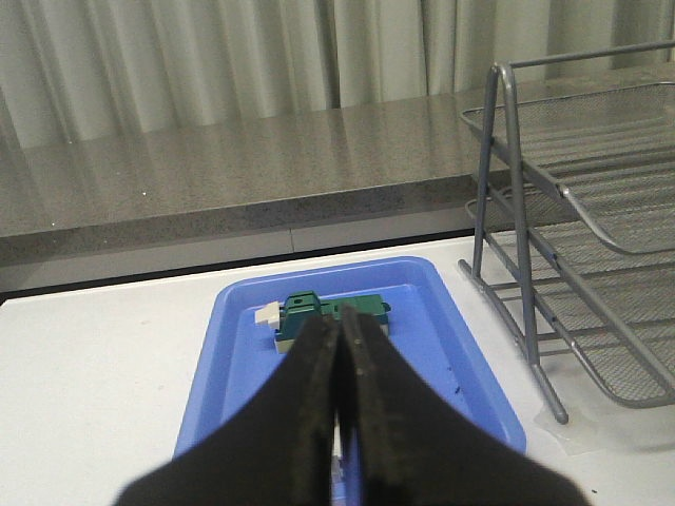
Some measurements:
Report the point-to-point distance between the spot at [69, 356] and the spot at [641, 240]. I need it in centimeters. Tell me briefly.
I'd say 58.4 centimeters.

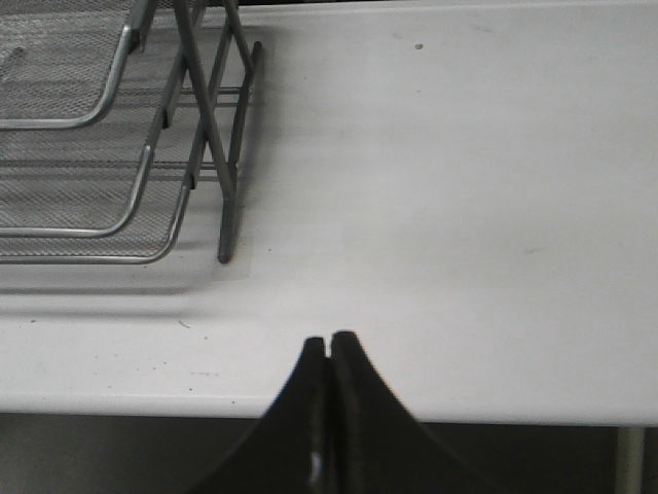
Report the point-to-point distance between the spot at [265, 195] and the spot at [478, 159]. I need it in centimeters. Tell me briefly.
I'd say 18.8 centimeters.

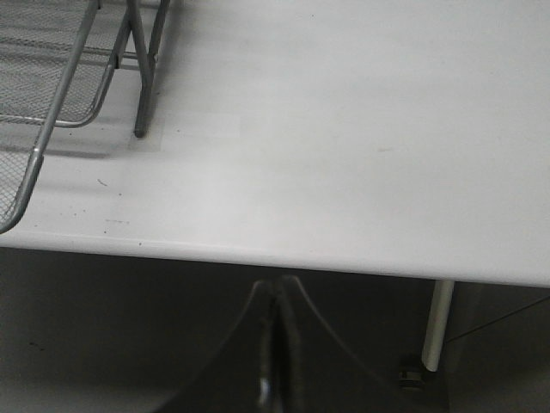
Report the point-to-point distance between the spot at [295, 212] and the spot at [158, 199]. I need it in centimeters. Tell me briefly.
I'd say 12.3 centimeters.

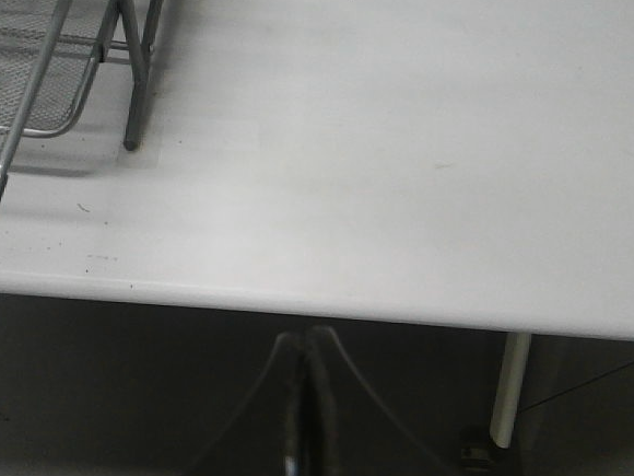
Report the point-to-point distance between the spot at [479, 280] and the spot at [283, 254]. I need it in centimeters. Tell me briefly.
I'd say 13.8 centimeters.

